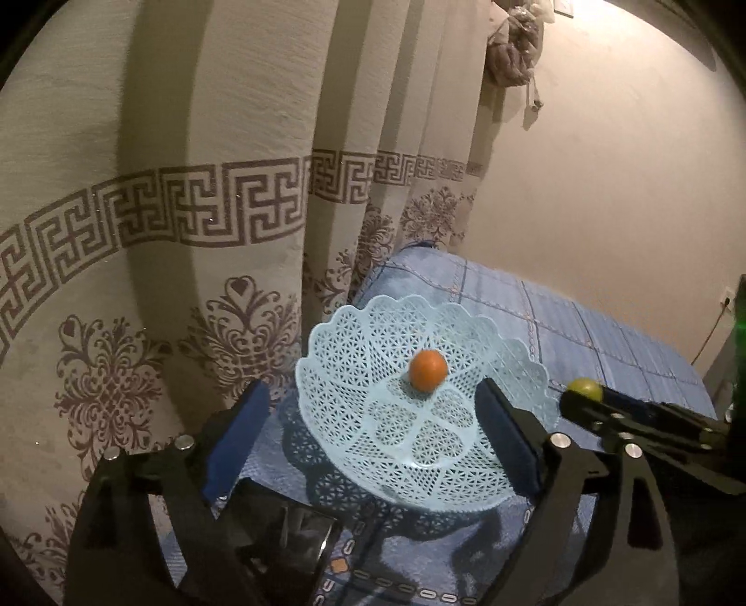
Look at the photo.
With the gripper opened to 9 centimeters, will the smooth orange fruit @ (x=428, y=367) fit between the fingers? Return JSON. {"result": true}
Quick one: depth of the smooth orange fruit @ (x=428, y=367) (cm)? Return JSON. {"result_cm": 25.3}
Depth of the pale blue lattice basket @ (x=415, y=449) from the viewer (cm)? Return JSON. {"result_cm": 21.2}
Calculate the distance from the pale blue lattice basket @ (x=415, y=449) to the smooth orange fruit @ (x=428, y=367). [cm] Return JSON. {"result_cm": 7.5}
